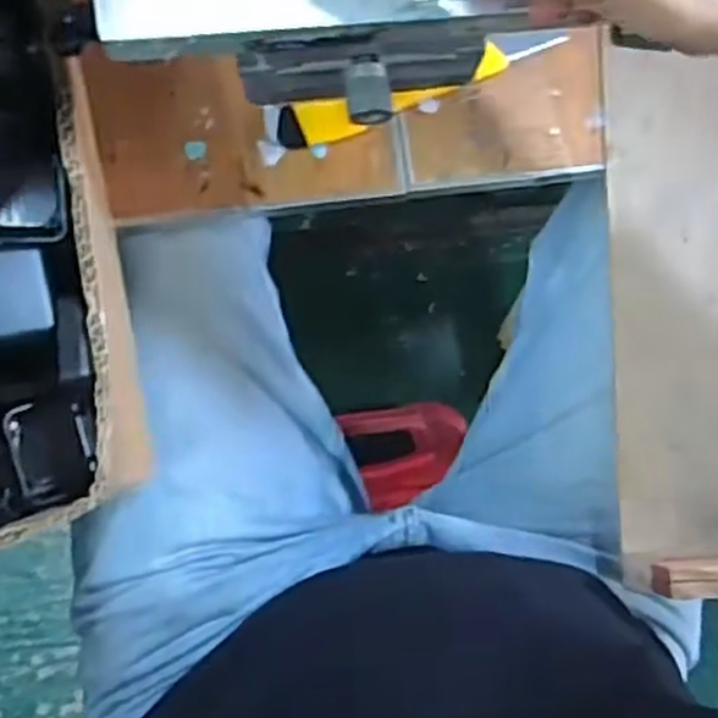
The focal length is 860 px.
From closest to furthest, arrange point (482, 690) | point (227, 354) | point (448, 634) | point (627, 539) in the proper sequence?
point (482, 690) → point (448, 634) → point (627, 539) → point (227, 354)

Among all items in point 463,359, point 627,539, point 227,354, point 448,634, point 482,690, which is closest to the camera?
point 482,690

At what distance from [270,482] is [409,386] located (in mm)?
624

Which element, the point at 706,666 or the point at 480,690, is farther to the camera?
the point at 706,666

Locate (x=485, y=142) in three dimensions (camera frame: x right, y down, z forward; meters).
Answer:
(0.080, -0.138, 0.535)

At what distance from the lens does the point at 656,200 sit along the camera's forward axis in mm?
528

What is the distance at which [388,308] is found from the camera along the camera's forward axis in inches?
47.27

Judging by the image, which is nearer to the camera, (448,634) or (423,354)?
(448,634)

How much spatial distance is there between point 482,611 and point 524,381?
0.286 m

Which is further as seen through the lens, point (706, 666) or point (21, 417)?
point (706, 666)

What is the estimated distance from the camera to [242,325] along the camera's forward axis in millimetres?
585

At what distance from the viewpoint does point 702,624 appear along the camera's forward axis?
0.619 metres

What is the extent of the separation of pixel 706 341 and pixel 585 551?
16.3cm

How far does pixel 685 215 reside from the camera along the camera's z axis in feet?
1.727

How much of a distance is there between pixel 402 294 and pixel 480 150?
2.194 ft

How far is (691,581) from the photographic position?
48.6 cm

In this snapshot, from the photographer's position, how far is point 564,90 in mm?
534

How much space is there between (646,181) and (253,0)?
12.19 inches

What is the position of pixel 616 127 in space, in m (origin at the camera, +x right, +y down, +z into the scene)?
(0.164, -0.148, 0.531)

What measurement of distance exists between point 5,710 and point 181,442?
2.670ft

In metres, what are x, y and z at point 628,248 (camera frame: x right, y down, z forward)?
(0.169, -0.069, 0.523)

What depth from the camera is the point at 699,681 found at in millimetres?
618

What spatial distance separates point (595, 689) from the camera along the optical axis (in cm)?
33.4
